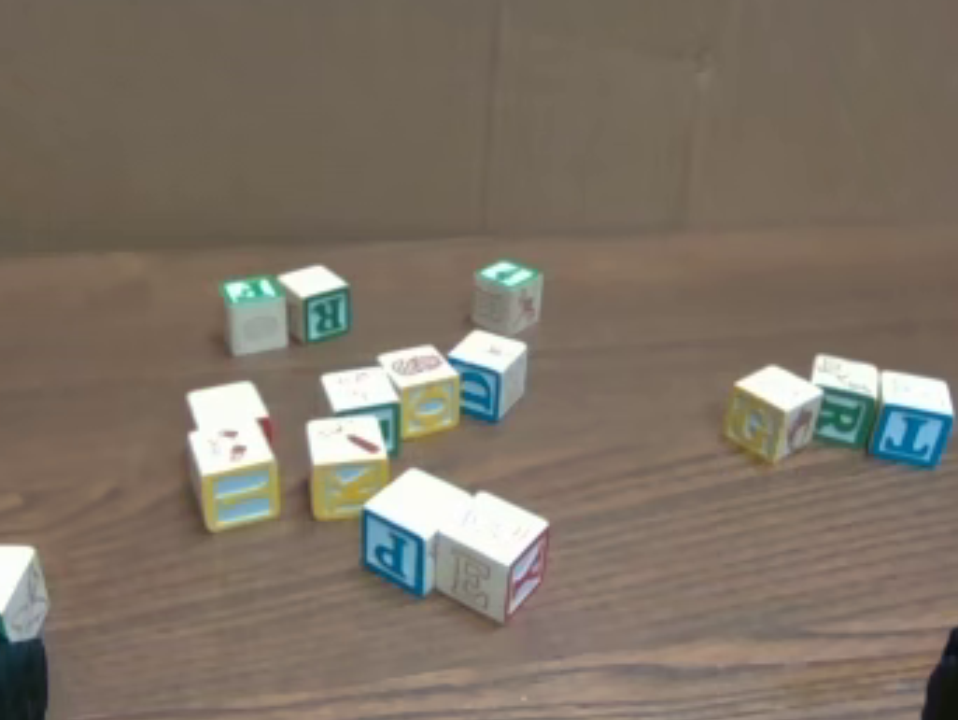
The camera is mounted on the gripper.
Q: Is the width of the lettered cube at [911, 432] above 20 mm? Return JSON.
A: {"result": true}
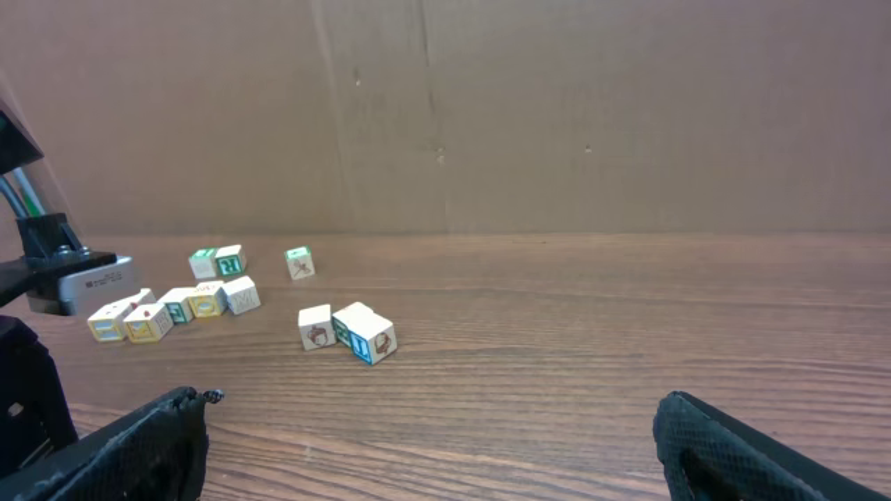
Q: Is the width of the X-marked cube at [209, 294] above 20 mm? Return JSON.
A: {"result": true}
